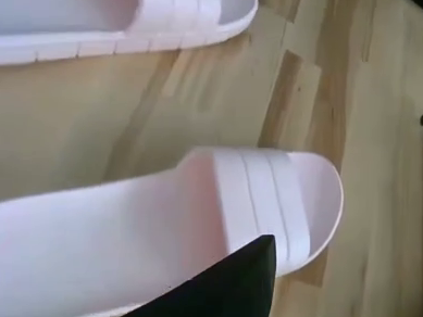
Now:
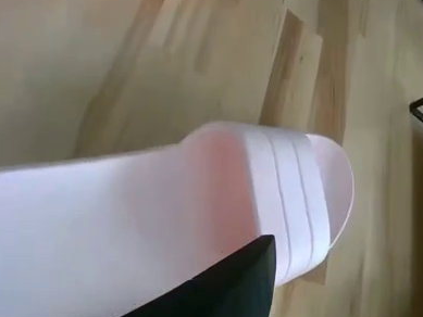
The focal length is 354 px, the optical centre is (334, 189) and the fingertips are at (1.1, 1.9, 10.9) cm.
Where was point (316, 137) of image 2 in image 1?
[305, 155]
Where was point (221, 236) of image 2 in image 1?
[208, 244]
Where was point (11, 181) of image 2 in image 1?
[36, 205]
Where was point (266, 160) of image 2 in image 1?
[238, 178]
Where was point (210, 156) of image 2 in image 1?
[197, 178]
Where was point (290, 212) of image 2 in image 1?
[263, 222]
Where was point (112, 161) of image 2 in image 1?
[120, 185]
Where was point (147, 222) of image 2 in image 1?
[148, 231]
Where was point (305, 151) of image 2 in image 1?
[282, 168]
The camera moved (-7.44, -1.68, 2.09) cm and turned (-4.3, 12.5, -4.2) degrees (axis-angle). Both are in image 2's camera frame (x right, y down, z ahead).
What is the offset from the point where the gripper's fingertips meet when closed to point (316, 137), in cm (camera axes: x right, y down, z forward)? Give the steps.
Match in image 1: (305, 155)
Lens distortion: small
Without the rotation = (305, 155) rotated by (4.3, -12.5, 4.2) degrees = (228, 121)
Disparity in x = 228 - 316 = -88 px
Pixels from centre = 228 - 334 = -106 px
Depth = (focal length * move right - pixels from centre * move ahead) / disparity = (354 * (-7.44) - (-106) * 2.09) / (-88) = (-2633.76 - (-221.54)) / (-88) = -2412.22 / (-88) = 27.4 cm
Right of the camera = (x - centre x) * depth / focal length = (316 - 334) * 27.4 / 354 = -1.4 cm
Down from the camera = (y - centre y) * depth / focal length = (137 - 189) * 27.4 / 354 = -4.0 cm
Offset = (right, down, depth) - fingertips = (-1.4, -4.0, 27.4) - (1.1, 1.9, 10.9) = (-2.5, -5.9, 16.5) cm
Between the fingers? no
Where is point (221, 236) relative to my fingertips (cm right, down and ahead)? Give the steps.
Match in image 1: (208, 244)
Lens distortion: small
Without the rotation = (208, 244) rotated by (4.3, -12.5, 4.2) degrees = (110, 208)
Disparity in x = 110 - 221 = -111 px
Pixels from centre = 110 - 334 = -224 px
Depth = (focal length * move right - pixels from centre * move ahead) / disparity = (354 * (-7.44) - (-224) * 2.09) / (-111) = (-2633.76 - (-468.16)) / (-111) = -2165.6 / (-111) = 19.5 cm
Right of the camera = (x - centre x) * depth / focal length = (221 - 334) * 19.5 / 354 = -6.2 cm
Down from the camera = (y - centre y) * depth / focal length = (236 - 189) * 19.5 / 354 = 2.6 cm
Offset = (right, down, depth) - fingertips = (-6.2, 2.6, 19.5) - (1.1, 1.9, 10.9) = (-7.3, 0.7, 8.6) cm
Between the fingers? no
